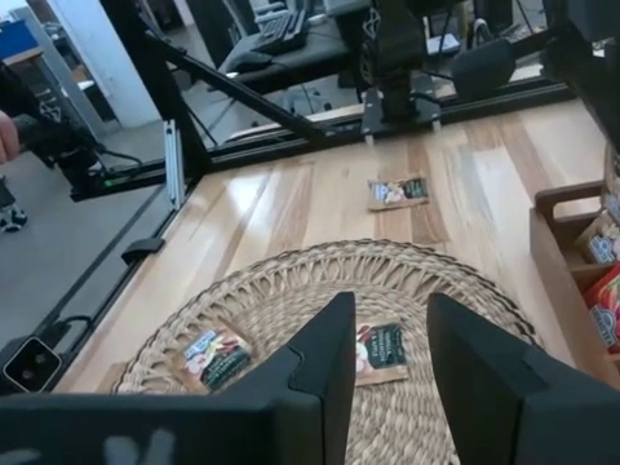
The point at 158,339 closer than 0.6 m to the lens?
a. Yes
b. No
a.

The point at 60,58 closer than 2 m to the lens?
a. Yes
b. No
b.

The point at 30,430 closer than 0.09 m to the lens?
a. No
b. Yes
b.

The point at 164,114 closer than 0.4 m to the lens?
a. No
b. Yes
a.

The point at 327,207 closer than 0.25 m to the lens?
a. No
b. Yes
a.

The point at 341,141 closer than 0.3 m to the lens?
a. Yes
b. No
b.

